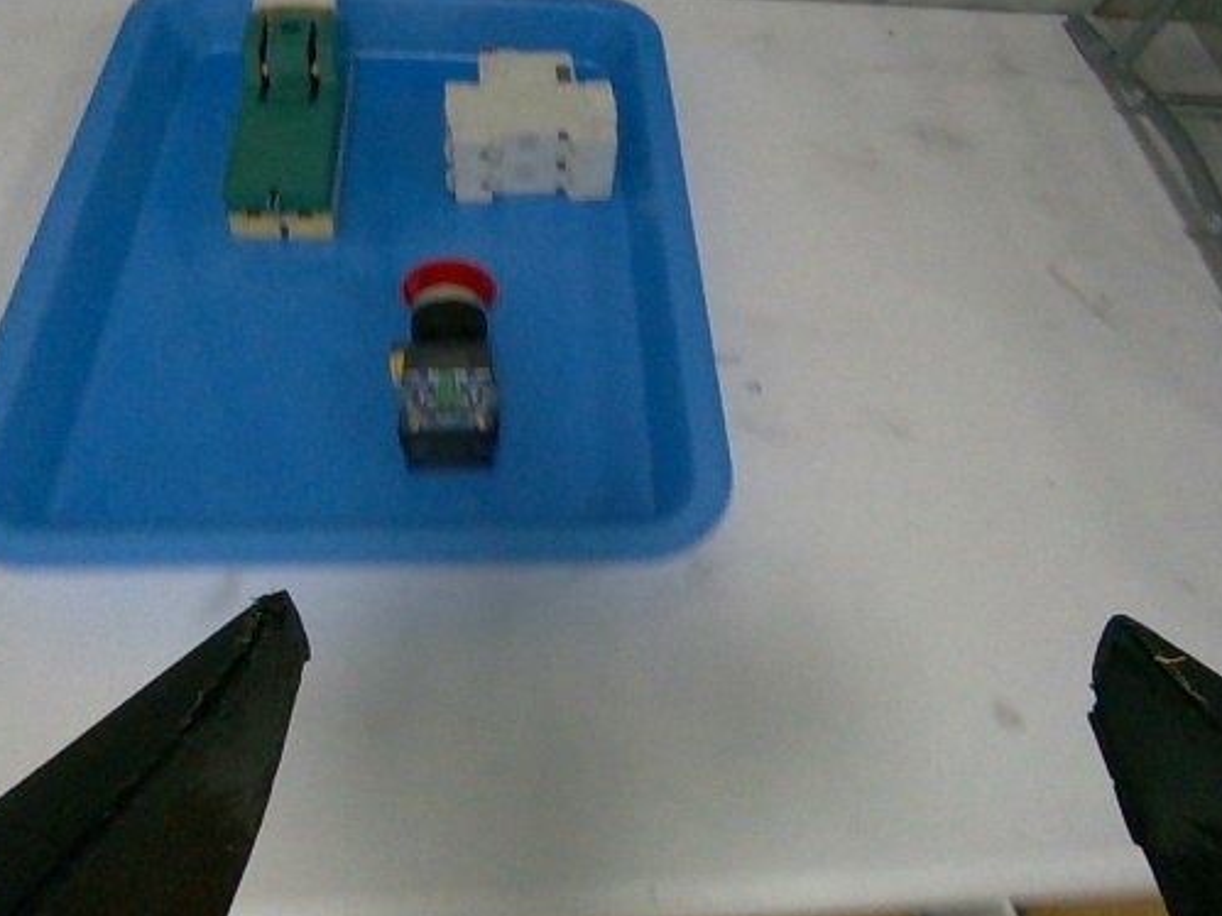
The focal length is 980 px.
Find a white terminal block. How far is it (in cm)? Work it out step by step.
Pixel: (532, 131)
Edges: (446, 127), (615, 127)
Apparent span = 615 - 446 = 169 px
Physical span ~ 7.4 cm
Distance = focal length * physical span / apparent span = 980 * 7.4 / 169 = 42.9 cm
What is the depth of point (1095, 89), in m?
0.557
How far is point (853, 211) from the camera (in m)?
0.479
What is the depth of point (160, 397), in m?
0.376
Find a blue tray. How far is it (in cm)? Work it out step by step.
Pixel: (184, 400)
Edges: (23, 270), (696, 270)
Apparent span = 696 - 23 = 673 px
Physical span ~ 26.0 cm
Distance = focal length * physical span / apparent span = 980 * 26.0 / 673 = 37.9 cm
